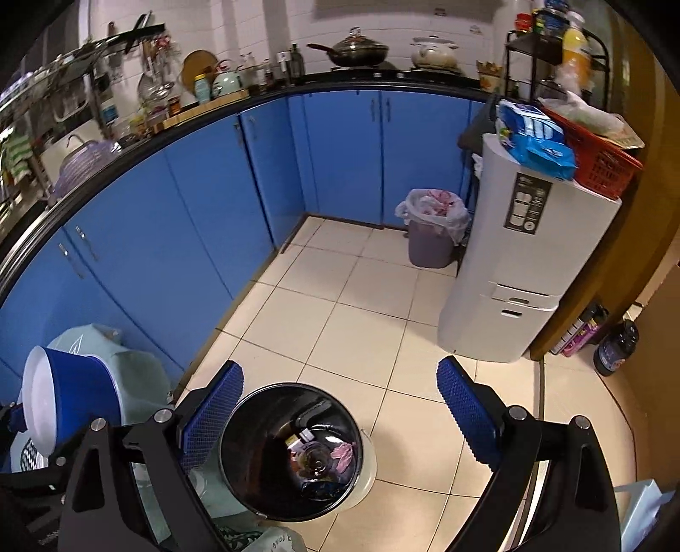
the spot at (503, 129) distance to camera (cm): 39.9
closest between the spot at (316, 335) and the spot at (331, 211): spot at (316, 335)
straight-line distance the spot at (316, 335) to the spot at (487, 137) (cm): 86.5
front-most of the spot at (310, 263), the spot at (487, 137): spot at (487, 137)
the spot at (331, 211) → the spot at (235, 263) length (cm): 66.2
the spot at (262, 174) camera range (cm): 102.4
